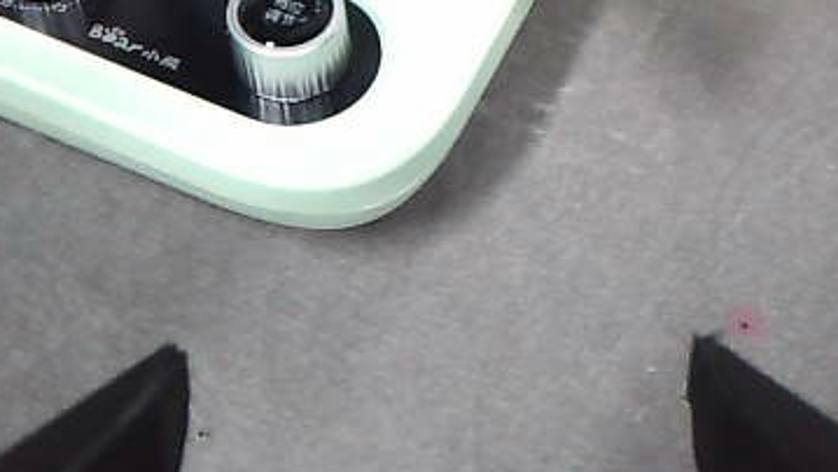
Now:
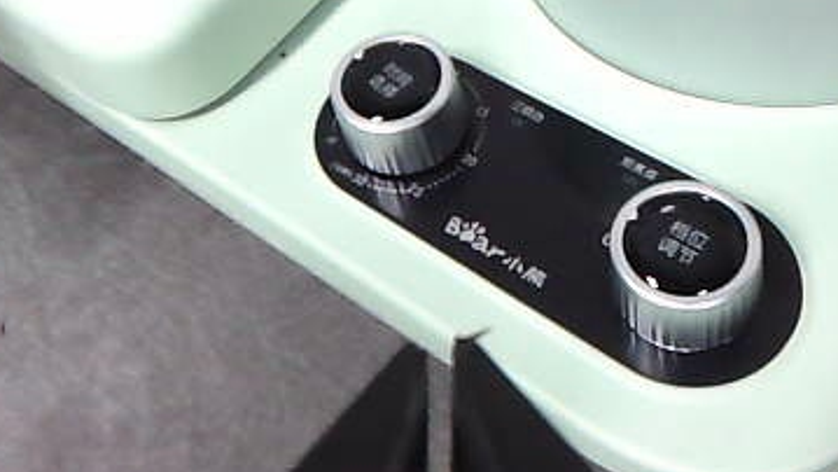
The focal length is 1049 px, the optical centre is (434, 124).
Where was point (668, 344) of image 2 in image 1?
[281, 96]
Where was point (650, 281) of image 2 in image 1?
[261, 41]
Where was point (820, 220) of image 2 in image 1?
[391, 3]
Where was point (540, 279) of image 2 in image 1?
[175, 64]
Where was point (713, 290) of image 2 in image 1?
[310, 40]
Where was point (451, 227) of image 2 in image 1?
[94, 32]
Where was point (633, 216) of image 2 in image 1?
out of view
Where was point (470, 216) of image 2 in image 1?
[110, 22]
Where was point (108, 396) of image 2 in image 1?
out of view
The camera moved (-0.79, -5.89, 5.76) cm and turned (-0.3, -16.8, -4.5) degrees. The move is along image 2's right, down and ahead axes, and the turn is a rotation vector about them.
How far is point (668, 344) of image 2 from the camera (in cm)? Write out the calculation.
Match in image 1: (281, 96)
Lens distortion: small
Without the rotation = (281, 96) rotated by (0.3, 16.8, 4.5) degrees = (593, 91)
Shift in y = 91 − 344 = -253 px
Pixels from centre = 91 − 124 = -33 px
Depth = (focal length × move down − pixels from centre × move ahead) ÷ shift = (1049 × (-5.89) − (-33) × 5.76) ÷ (-253) = (-6178.61 − (-190.08)) ÷ (-253) = -5988.53 ÷ (-253) = 23.7 cm
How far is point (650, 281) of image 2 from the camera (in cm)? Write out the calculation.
Match in image 1: (261, 41)
Lens distortion: small
Without the rotation = (261, 41) rotated by (0.3, 16.8, 4.5) degrees = (578, 35)
Shift in y = 35 − 281 = -246 px
Pixels from centre = 35 − 124 = -89 px
Depth = (focal length × move down − pixels from centre × move ahead) ÷ shift = (1049 × (-5.89) − (-89) × 5.76) ÷ (-246) = (-6178.61 − (-512.64)) ÷ (-246) = -5665.97 ÷ (-246) = 23.0 cm
